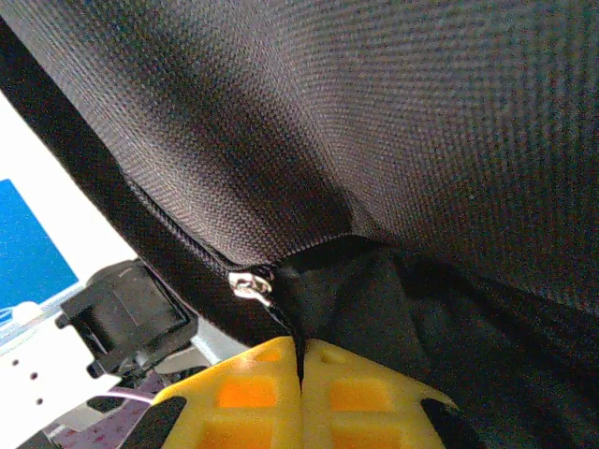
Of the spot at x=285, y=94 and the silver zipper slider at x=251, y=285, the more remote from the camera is the silver zipper slider at x=251, y=285.
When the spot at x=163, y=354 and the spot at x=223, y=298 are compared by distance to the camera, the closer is the spot at x=223, y=298.
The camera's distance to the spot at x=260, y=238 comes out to 9cm.
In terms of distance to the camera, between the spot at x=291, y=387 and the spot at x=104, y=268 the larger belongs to the spot at x=104, y=268.
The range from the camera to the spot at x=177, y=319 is 30cm.
